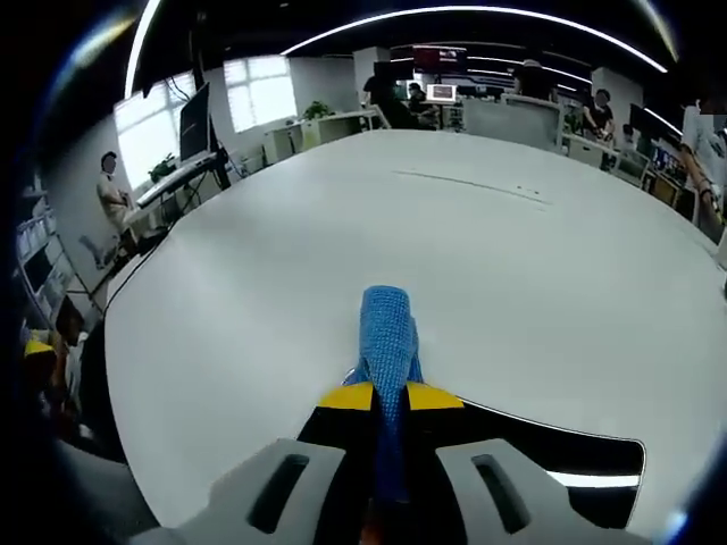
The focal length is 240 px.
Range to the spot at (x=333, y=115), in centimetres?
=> 369.2 cm
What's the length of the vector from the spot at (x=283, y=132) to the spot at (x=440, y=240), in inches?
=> 191.6 in
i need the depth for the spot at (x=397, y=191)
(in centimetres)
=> 35.5 cm
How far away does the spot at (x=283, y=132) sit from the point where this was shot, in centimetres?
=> 378.4 cm
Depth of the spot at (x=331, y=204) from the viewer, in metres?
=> 0.341 m
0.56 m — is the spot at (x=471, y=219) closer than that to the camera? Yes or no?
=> yes
